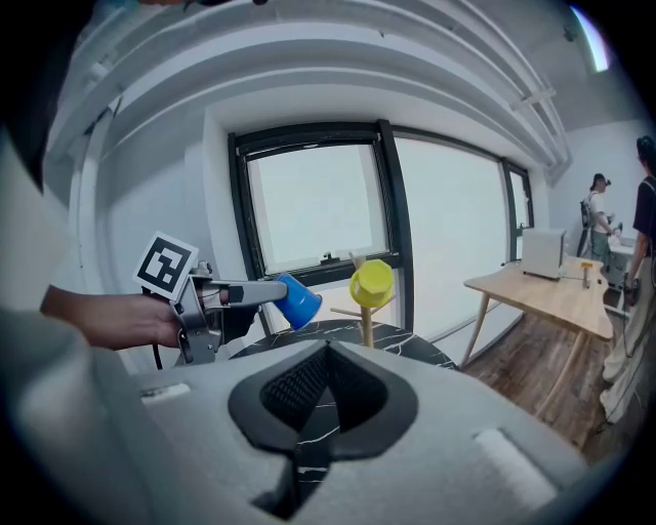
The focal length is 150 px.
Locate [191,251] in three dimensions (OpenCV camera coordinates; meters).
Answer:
(-0.164, -0.014, 0.145)

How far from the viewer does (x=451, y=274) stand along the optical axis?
1094mm

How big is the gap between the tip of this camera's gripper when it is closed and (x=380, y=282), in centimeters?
11.7

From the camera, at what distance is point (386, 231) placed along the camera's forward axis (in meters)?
0.940

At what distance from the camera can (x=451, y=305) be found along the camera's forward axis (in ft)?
3.785

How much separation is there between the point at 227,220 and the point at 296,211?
38.9 centimetres

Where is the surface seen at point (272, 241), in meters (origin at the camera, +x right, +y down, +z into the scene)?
(-0.349, -0.129, 0.880)

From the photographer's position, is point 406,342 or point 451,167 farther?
point 451,167

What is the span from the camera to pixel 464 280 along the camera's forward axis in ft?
3.742

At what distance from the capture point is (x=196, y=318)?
134mm

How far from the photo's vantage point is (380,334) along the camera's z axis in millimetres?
542

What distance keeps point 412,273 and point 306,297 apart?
0.891m

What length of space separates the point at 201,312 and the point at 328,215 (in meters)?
0.851

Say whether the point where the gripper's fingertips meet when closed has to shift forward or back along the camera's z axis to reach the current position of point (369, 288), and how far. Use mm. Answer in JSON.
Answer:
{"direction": "forward", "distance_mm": 87}

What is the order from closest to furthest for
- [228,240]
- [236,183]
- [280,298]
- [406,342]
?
[280,298] < [406,342] < [228,240] < [236,183]

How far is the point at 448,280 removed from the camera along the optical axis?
1.097 meters

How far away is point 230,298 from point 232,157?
2.920ft

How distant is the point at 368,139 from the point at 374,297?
1.005 meters

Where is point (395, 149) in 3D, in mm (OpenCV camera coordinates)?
(393, -697, 777)

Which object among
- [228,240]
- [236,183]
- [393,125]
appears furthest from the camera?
[393,125]

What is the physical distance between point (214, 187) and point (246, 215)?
0.778ft

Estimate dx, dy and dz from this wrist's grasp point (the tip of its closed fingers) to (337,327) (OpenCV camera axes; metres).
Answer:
(0.037, 0.229, 0.539)

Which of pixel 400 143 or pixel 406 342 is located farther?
pixel 400 143

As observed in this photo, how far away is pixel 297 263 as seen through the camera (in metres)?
0.926

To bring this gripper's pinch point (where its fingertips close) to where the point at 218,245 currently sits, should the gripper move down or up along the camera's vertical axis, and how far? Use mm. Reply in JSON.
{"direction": "up", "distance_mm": 123}

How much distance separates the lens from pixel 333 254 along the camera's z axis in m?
0.946

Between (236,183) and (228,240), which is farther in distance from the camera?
(236,183)
